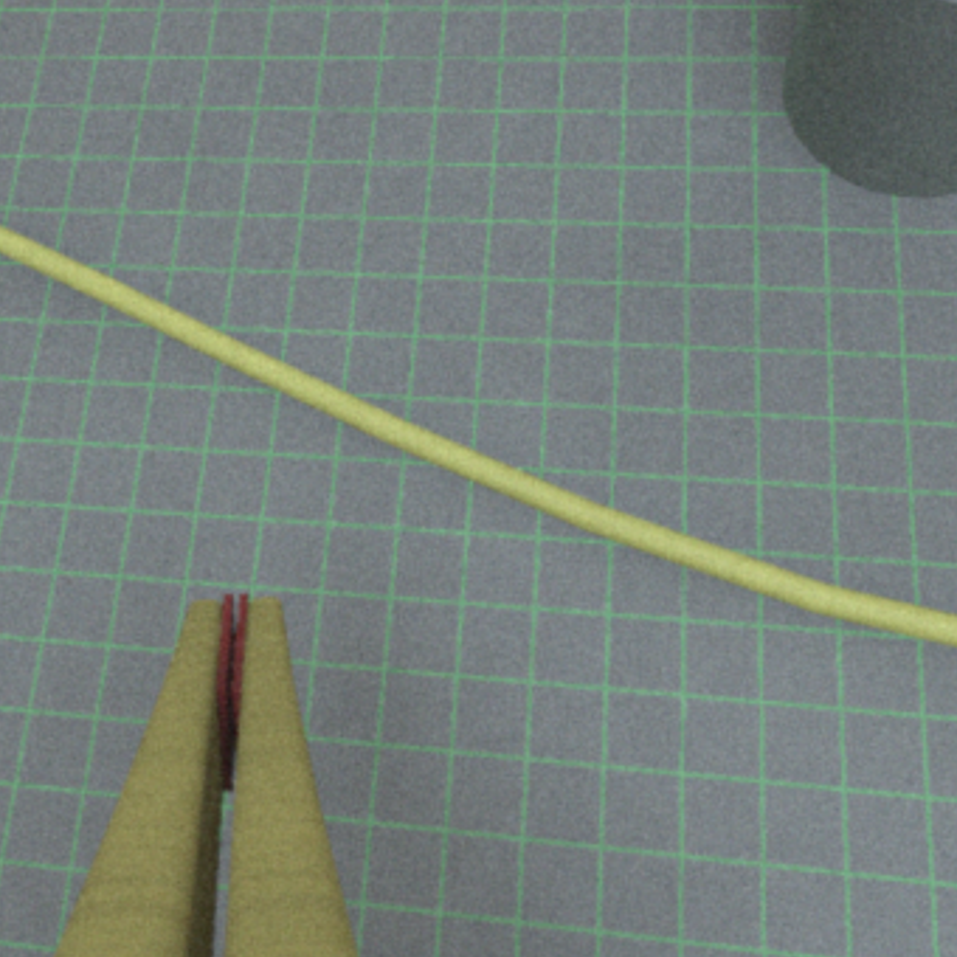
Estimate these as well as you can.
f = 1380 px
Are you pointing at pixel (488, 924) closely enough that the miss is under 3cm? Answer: No
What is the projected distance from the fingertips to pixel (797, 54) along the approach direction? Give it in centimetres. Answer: 8.4cm more.
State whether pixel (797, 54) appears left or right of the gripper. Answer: Pretty sure it's right.
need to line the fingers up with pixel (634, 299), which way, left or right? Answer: Confirmed: right.
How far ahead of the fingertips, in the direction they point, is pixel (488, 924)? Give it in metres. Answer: Estimated 0.013m.
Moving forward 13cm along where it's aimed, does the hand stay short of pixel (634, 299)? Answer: No
